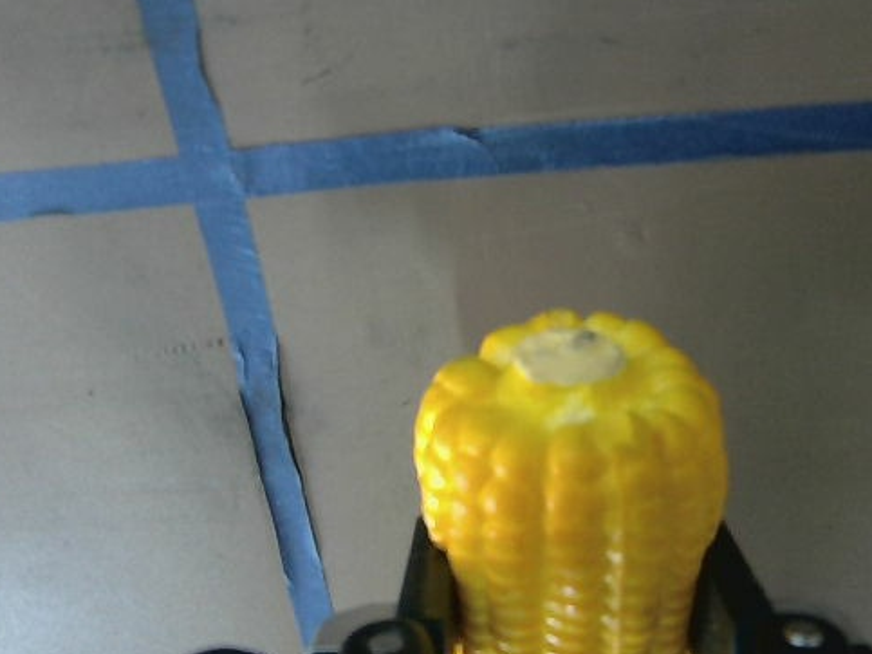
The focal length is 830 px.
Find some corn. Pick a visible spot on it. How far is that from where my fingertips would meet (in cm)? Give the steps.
Where the fingertips would meet: at (565, 563), depth: about 16.0 cm
Corn: at (575, 476), depth: about 12.1 cm
Forward = object depth - fingertip depth = 12.1 - 16.0 = -3.9 cm
Right of the fingertips: about -0.2 cm
Down from the fingertips: about -2.7 cm
Straight-line distance = sqrt(forward^2 + right^2 + down^2) = sqrt((-3.9)^2 + (-0.2)^2 + (-2.7)^2) = 4.7 cm
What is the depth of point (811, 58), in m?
0.153
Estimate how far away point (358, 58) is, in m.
0.152
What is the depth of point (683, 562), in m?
0.131
